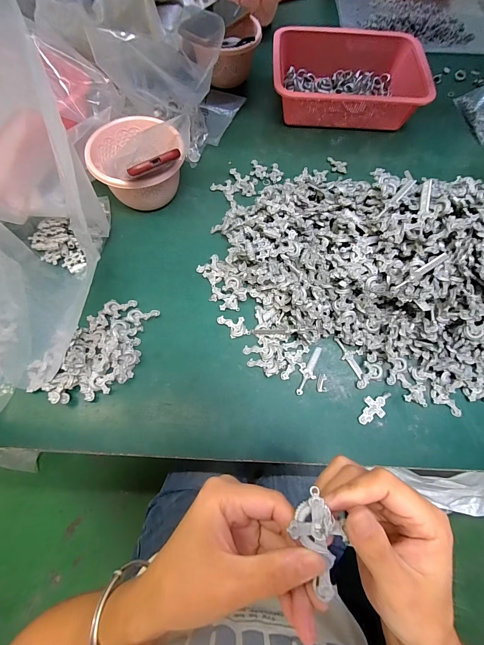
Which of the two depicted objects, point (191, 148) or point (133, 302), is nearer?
point (133, 302)

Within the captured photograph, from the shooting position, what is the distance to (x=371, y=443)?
1.264 ft

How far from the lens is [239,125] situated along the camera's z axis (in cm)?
62.1

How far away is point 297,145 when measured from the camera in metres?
0.610

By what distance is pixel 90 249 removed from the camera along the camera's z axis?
47.5 cm

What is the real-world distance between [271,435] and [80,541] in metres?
0.949

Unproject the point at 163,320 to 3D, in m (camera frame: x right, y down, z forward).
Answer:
(-0.119, -0.003, 0.448)

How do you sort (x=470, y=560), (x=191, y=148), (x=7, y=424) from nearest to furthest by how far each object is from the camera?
(x=7, y=424), (x=191, y=148), (x=470, y=560)

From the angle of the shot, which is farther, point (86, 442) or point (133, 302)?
point (133, 302)

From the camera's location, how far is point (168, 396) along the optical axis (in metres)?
0.405

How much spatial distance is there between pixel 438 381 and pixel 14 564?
127.4 cm

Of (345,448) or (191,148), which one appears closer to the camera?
(345,448)

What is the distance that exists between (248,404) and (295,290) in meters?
0.167

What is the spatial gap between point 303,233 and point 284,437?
0.967 feet

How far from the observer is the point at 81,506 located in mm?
969

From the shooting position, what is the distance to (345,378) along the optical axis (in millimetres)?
416

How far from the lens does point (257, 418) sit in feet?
1.294

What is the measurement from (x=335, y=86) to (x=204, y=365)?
683 mm

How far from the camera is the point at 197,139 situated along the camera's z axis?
57.7 centimetres

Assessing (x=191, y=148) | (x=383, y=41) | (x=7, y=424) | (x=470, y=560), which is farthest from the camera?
(x=470, y=560)

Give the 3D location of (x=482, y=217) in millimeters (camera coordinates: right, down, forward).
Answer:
(306, -134, 378)

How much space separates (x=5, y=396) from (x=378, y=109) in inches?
33.15

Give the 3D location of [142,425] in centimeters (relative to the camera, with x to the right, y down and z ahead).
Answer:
(-13.0, 13.4, 38.7)
